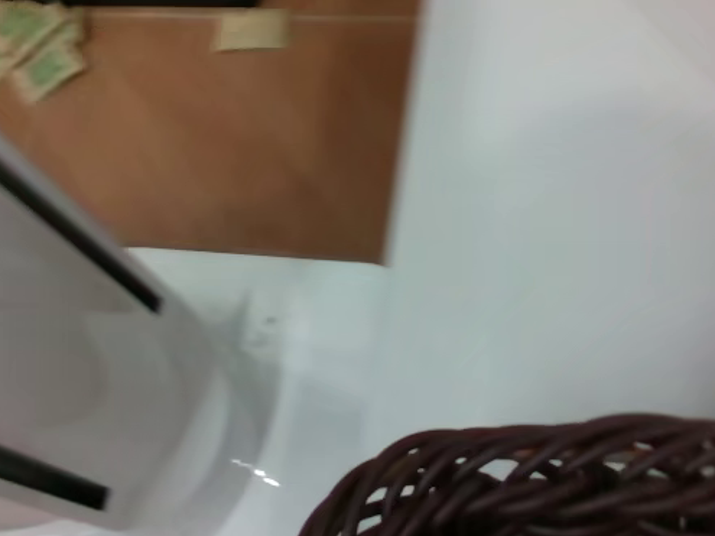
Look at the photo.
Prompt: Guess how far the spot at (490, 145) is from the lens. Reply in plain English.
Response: I'd say 28.7 centimeters.

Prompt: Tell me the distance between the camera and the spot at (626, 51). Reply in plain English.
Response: 28.9 centimeters.

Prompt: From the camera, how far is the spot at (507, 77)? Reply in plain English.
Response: Looks like 29.6 centimeters.

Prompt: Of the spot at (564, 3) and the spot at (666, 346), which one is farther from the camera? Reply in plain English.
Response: The spot at (564, 3) is more distant.

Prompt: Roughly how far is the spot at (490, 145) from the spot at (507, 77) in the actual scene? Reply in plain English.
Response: Looks like 2.7 centimeters.

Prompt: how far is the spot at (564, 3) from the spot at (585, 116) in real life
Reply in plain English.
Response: Roughly 4.7 centimeters in a straight line.

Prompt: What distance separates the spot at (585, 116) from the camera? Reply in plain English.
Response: I'd estimate 28.3 centimeters.

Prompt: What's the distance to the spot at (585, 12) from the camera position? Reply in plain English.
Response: Depth: 29.9 centimeters.

